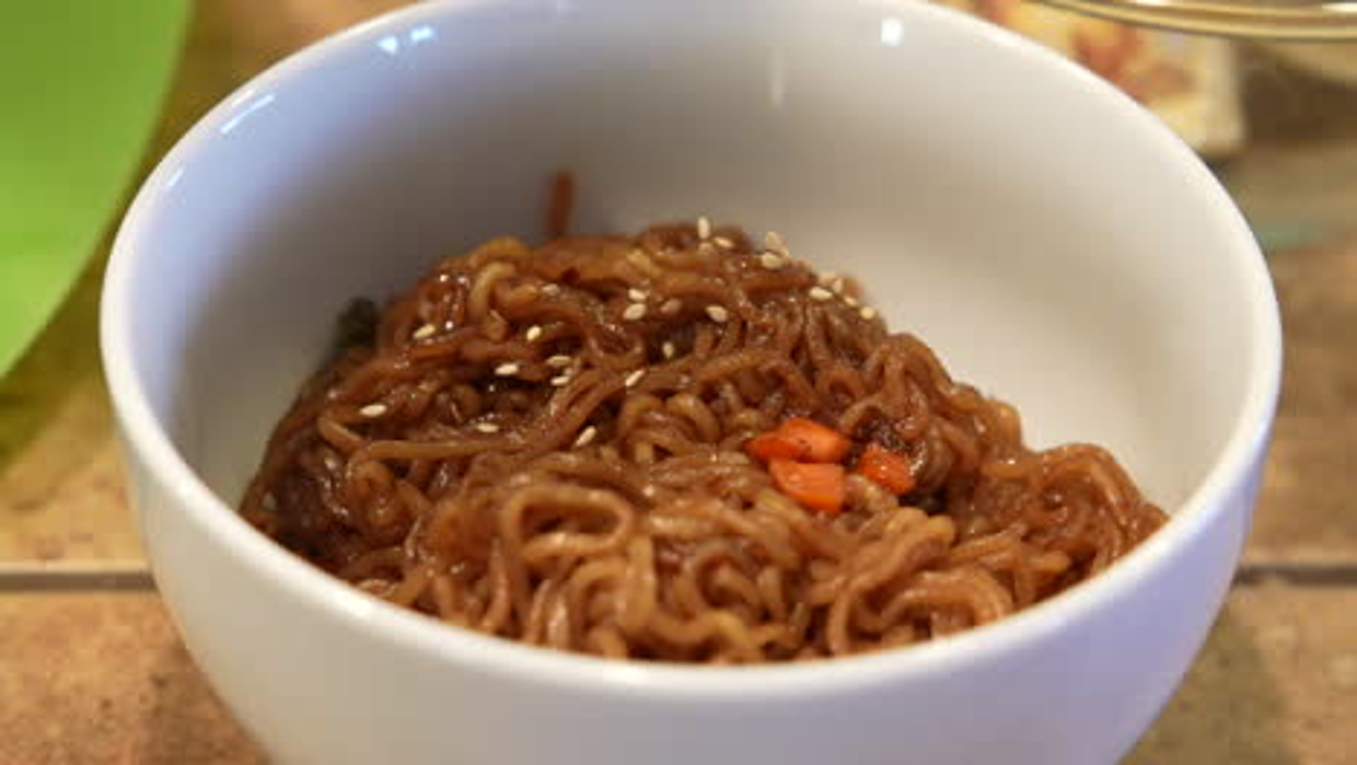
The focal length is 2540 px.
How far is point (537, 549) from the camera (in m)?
0.29
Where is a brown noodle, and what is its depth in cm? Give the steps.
Location: (645, 465)
Edges: (288, 421), (1158, 517)
Size in pixels = √((1158 − 288)² + (517 − 421)²) = 875 px
Physical size ≈ 11.2 cm
Depth = focal length × physical size ÷ size in pixels = 2540 × 11.2 ÷ 875 = 32.5 cm
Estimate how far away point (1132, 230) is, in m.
0.33
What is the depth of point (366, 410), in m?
0.33
